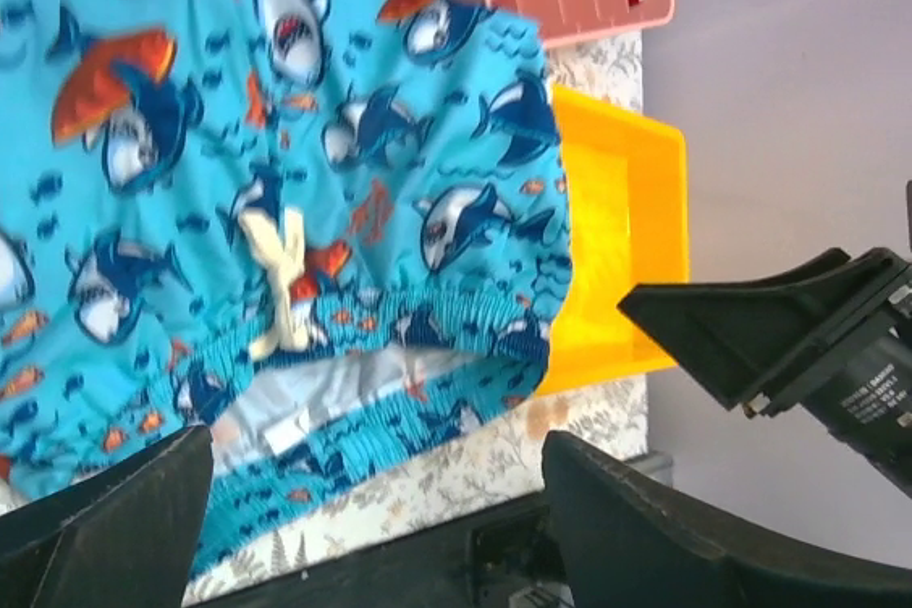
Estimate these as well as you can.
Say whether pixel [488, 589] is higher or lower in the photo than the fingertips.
Pixel [488, 589] is lower in the photo.
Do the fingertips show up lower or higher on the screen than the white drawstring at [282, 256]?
The fingertips are lower in the picture.
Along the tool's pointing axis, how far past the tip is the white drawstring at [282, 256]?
Close to 195mm.
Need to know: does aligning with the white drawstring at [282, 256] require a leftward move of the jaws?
yes
